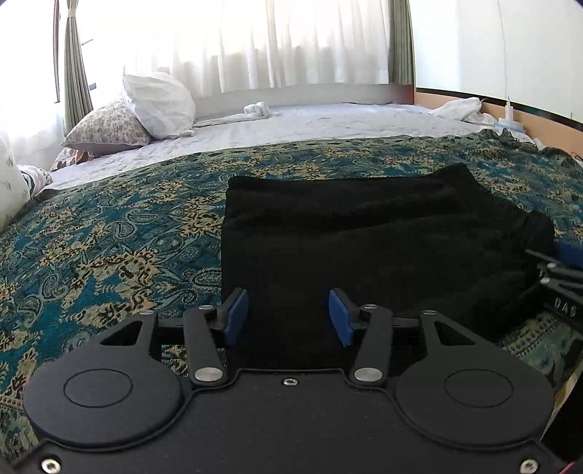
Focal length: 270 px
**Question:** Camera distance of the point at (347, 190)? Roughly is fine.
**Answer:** 29 centimeters

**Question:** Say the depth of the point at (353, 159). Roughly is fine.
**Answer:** 48 centimeters

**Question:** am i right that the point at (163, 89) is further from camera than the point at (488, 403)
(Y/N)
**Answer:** Y

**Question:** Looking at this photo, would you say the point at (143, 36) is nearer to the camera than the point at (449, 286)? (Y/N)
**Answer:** N

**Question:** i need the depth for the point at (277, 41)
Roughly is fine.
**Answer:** 139 centimeters

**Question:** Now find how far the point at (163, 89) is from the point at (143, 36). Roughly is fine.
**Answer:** 78 centimeters

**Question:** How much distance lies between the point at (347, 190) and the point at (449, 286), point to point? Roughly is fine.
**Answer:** 16 centimeters

